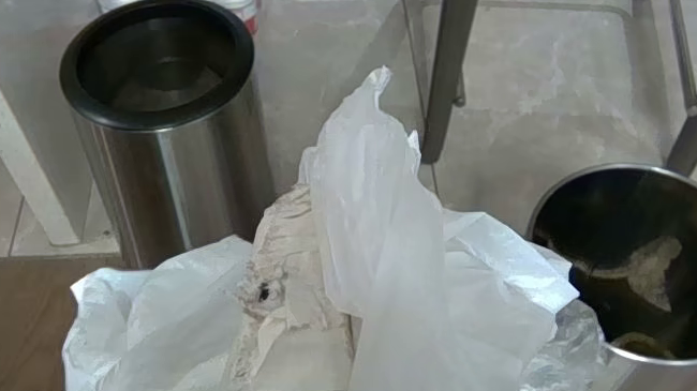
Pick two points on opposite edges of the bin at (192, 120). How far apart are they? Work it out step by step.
Real size ≈ 19.1 cm
Opposite edges: (86, 151), (258, 102)
Size in the image = sqrt((258 - 86)^2 + (151 - 102)^2) = 179 px
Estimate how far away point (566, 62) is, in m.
1.14
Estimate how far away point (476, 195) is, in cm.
99.8
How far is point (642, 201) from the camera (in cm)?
64.6
